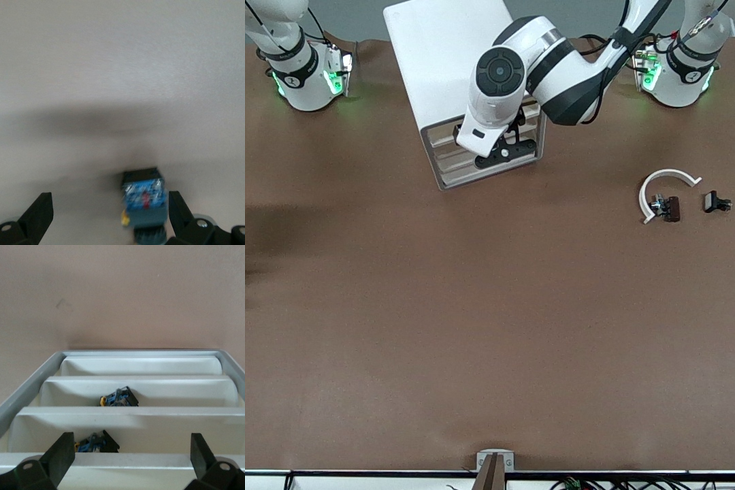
> Figure out the three-component gripper-frame offset to the stacked cream drawer at column 138, row 460. [inches] Answer in JSON. Count right and up and forward as positive.
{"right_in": 0.2, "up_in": -0.3, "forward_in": -0.4}
